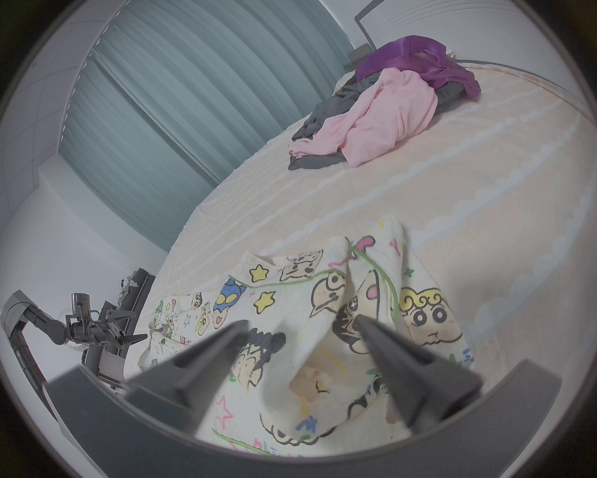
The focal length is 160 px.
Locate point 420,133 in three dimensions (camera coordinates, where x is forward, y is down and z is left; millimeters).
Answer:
(178, -160, -187)

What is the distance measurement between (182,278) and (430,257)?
1.786 ft

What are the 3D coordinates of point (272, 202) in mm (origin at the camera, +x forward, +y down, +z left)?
(317, -74, 51)

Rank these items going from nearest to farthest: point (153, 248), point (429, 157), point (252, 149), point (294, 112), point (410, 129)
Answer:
point (429, 157), point (410, 129), point (294, 112), point (252, 149), point (153, 248)

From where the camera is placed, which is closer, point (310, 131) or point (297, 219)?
point (297, 219)

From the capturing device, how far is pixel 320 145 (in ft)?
0.88

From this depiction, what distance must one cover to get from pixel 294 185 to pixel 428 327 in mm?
295

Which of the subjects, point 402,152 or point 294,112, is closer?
point 402,152

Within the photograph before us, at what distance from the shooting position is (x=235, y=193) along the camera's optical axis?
1.948ft

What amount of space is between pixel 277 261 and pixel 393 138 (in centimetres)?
22.6

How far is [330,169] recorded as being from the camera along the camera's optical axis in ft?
0.86

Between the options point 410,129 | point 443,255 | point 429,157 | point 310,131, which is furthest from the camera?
point 310,131

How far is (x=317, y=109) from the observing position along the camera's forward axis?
1.040 ft

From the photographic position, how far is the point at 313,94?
1.04 meters

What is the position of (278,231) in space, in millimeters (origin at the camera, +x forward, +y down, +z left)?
(238, -12, 29)

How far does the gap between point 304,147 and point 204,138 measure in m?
1.43

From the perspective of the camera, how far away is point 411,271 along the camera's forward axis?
100 millimetres

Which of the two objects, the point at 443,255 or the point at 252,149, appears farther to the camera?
the point at 252,149

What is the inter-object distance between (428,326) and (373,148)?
222mm

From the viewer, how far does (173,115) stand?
982mm

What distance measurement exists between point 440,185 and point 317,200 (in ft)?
0.51

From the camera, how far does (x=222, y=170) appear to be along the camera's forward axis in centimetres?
141.2

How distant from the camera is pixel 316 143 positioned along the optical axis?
0.900 ft
